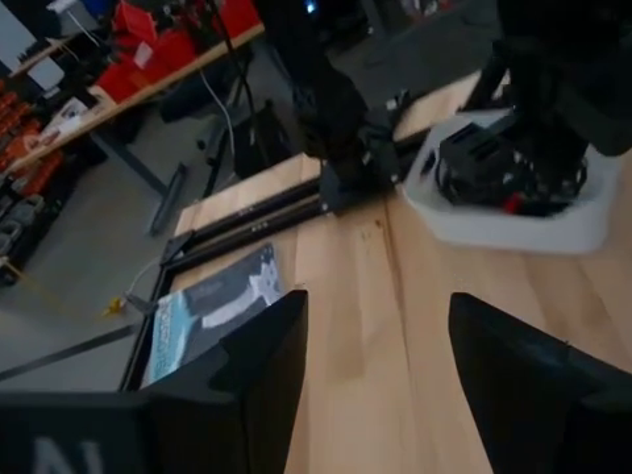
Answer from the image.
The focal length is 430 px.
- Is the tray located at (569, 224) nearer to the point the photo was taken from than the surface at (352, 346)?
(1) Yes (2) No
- 1
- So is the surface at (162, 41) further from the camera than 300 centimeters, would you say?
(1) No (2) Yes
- 1
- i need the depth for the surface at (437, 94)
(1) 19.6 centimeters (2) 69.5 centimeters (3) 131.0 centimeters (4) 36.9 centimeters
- 2
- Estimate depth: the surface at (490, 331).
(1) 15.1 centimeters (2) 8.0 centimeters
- 2
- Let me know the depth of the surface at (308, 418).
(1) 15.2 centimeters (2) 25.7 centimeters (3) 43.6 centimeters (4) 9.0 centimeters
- 3
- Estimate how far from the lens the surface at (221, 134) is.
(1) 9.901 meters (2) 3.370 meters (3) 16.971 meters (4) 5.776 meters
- 2
